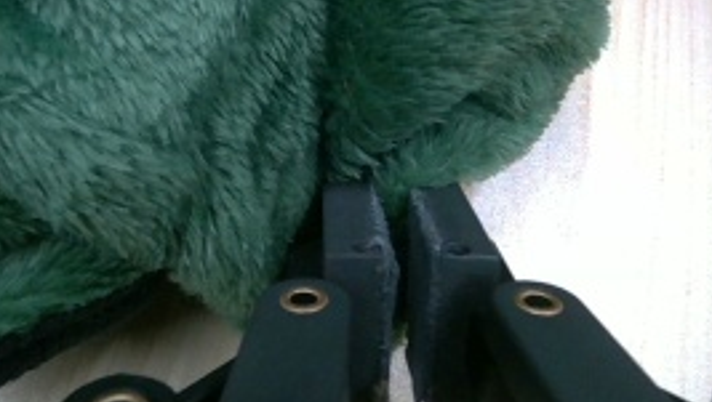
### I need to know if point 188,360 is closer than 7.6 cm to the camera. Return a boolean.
False

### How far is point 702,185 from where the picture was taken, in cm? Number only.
13.8

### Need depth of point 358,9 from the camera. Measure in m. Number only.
0.083

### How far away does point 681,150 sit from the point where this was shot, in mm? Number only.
141

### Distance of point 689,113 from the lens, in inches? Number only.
5.7

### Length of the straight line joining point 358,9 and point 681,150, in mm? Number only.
98

